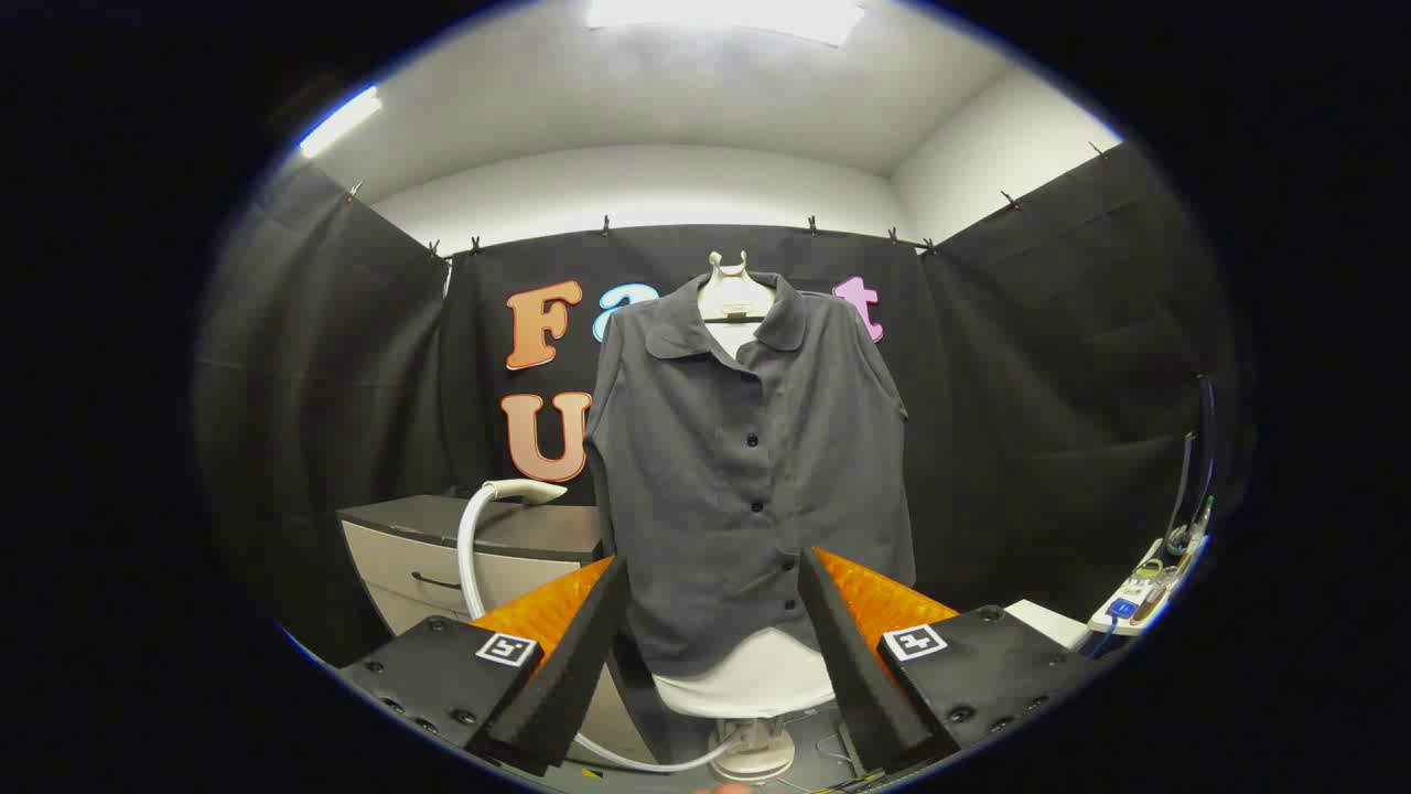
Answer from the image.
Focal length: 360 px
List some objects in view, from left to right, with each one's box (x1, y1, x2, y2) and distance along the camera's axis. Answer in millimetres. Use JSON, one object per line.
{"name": "white garment steamer", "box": [456, 479, 737, 773], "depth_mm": 677}
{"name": "orange letter", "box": [500, 393, 592, 482], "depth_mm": 1066}
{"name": "orange letter", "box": [506, 281, 582, 371], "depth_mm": 1096}
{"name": "dark gray shirt", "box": [585, 272, 915, 677], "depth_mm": 463}
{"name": "blue letter", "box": [593, 283, 659, 343], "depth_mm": 1148}
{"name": "white clothes hanger", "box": [698, 251, 775, 324], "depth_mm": 540}
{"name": "pink letter", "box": [832, 277, 883, 343], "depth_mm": 1181}

